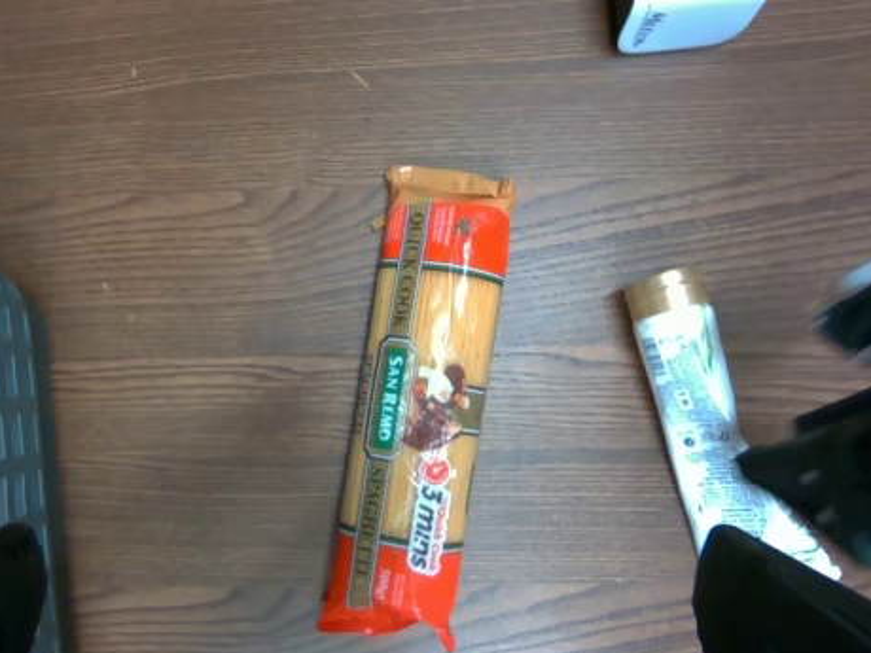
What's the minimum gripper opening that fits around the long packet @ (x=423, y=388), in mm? 84 mm
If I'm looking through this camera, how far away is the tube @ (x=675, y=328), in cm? 38.7 cm
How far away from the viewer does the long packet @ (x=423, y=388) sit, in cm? 40.1 cm
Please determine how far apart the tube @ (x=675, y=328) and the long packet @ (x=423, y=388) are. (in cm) 16.4 cm
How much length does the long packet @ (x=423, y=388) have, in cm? 31.1 cm
